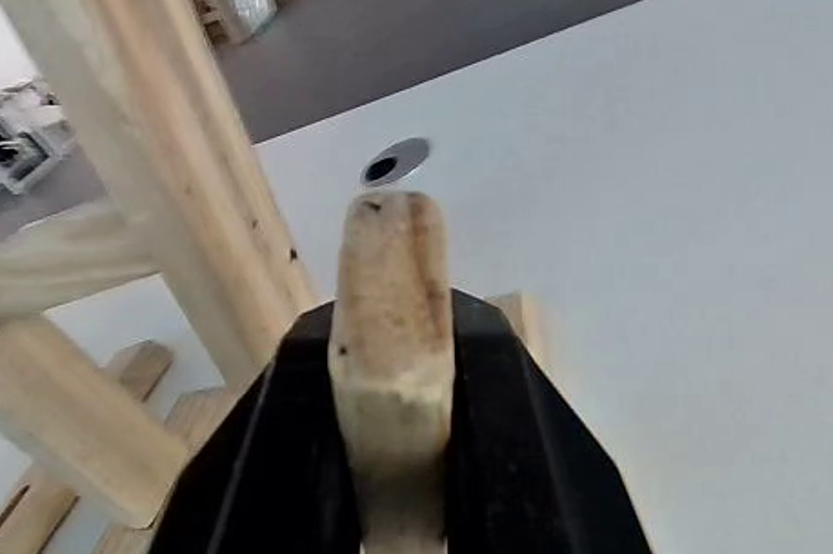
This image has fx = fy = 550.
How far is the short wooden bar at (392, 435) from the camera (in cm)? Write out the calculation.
True span: about 1.2 cm
Endpoints: (342, 435), (450, 435)
Span in pixels = 450 - 342 = 108 px
Distance = focal length * true span / span in pixels = 550 * 1.2 / 108 = 6.1 cm
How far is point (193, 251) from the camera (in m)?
0.129
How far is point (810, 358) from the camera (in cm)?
17.3
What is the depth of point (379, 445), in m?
0.063
